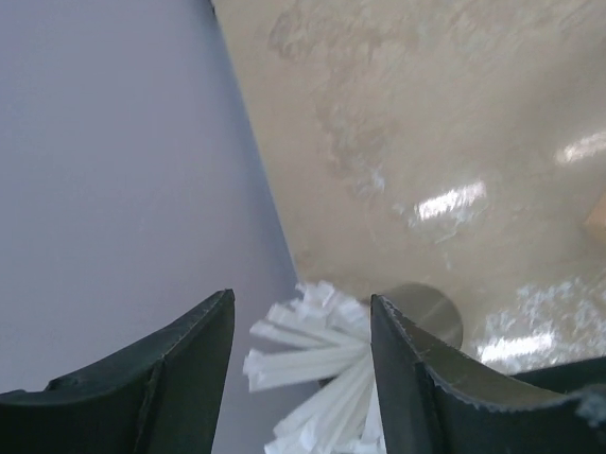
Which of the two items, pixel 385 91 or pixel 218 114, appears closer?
pixel 385 91

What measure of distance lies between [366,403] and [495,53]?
0.382m

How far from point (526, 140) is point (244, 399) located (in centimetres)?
41.5

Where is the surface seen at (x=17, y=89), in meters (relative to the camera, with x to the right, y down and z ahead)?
(-0.260, -0.125, 0.387)

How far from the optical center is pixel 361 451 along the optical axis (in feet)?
0.935

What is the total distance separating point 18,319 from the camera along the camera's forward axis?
321 millimetres

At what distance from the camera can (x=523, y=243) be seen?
42.3 cm

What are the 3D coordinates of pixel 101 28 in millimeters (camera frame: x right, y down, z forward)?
(-238, -236, 497)

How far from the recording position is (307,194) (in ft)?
1.858

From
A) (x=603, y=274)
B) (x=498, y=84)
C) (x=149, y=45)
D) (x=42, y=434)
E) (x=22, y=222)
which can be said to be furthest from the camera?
(x=149, y=45)

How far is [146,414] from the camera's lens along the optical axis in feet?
0.224

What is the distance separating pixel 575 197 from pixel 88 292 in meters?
0.470

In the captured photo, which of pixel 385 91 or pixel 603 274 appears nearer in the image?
pixel 603 274

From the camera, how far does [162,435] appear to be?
7.5 centimetres

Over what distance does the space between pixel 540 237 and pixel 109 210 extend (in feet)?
1.438

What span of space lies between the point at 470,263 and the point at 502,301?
5.2cm

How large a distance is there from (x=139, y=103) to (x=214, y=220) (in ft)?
0.542

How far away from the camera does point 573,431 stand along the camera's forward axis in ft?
0.106

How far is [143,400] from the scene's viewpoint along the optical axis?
0.222 ft

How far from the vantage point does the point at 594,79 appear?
1.271ft

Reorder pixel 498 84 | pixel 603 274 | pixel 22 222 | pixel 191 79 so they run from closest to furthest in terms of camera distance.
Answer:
1. pixel 22 222
2. pixel 603 274
3. pixel 498 84
4. pixel 191 79

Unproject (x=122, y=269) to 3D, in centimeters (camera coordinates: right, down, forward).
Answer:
(-17.3, 4.1, 40.5)

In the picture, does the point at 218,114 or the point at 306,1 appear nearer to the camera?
the point at 306,1
